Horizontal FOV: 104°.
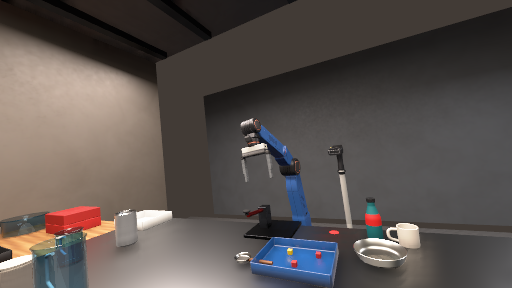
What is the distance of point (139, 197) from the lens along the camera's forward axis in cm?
265.4

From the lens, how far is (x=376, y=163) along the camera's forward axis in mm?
3325

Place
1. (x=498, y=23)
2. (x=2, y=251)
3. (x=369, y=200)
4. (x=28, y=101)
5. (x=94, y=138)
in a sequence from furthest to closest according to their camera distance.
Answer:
(x=498, y=23), (x=94, y=138), (x=28, y=101), (x=2, y=251), (x=369, y=200)

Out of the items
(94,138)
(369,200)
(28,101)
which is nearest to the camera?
(369,200)

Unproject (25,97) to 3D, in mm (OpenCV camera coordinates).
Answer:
(-2088, -421, 1833)

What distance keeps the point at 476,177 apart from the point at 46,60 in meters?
5.330

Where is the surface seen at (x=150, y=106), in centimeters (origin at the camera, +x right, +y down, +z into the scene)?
(-154.5, -54.9, 296.2)

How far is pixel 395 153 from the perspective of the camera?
3210 millimetres

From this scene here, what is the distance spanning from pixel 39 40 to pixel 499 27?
5434mm

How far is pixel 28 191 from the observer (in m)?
1.779

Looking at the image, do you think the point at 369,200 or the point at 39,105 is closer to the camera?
the point at 369,200

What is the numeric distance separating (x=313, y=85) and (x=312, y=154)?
4.234ft

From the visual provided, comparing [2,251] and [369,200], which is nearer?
[369,200]

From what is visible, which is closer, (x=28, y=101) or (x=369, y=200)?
(x=369, y=200)

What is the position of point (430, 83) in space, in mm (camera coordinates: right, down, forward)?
(2606, -903, 3020)

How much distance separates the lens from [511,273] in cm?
57.0

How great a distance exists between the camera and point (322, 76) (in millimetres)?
3711

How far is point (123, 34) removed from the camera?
2.342 meters

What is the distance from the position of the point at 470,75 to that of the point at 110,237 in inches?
176.12

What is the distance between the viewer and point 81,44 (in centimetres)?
227.5

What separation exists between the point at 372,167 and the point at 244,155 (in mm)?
3050

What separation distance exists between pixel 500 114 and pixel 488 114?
11.4 centimetres

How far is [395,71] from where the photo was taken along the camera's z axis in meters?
3.215
